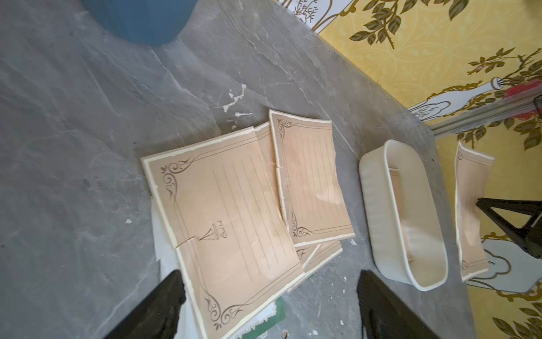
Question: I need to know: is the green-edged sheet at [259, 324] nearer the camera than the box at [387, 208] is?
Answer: yes

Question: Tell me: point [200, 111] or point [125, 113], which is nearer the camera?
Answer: point [125, 113]

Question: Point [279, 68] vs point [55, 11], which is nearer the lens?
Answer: point [55, 11]

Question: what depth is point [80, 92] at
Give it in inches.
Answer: approx. 7.8in

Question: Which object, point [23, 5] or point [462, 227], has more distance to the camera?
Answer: point [462, 227]

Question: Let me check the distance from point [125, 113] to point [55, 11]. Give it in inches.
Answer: approx. 4.2in

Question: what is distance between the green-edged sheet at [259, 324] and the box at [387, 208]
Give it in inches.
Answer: approx. 10.0in

